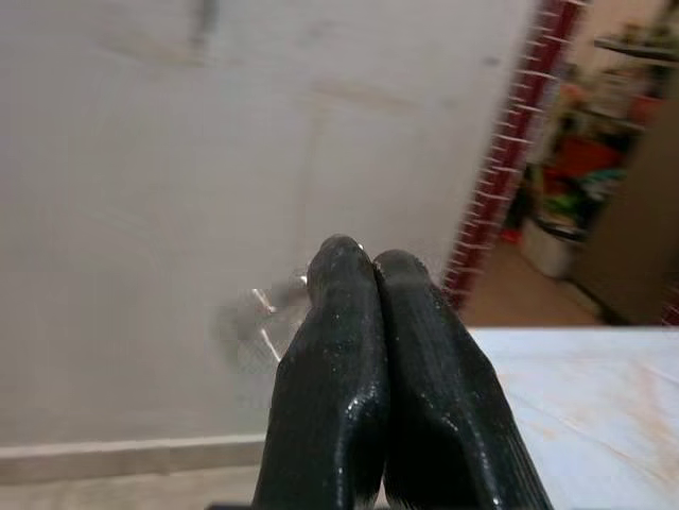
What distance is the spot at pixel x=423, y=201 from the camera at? The depth is 79.3 centimetres.
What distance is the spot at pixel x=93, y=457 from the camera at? The depth is 85.9 centimetres.
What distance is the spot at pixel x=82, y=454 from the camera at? The depth is 84.9 centimetres.
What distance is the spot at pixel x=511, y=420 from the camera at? The depth is 6.2 centimetres.
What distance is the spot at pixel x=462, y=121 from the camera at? The depth is 75.9 centimetres.
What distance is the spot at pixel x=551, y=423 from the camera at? The depth is 24.8 centimetres.
